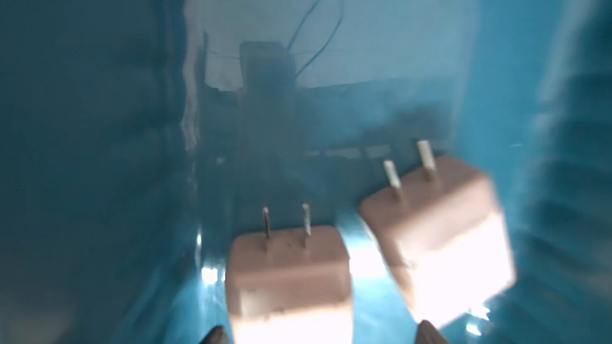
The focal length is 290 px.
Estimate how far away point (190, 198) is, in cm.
10.0
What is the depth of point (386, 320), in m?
0.133
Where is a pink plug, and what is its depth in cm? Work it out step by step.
Position in the image: (289, 287)
Endpoints: (227, 303), (351, 292)
Span in the image = sqrt((351 - 227)**2 + (303 - 292)**2) = 124 px
True span ~ 3.9 cm
Depth = focal length * true span / span in the image = 290 * 3.9 / 124 = 9.1 cm
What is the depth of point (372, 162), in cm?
11.0
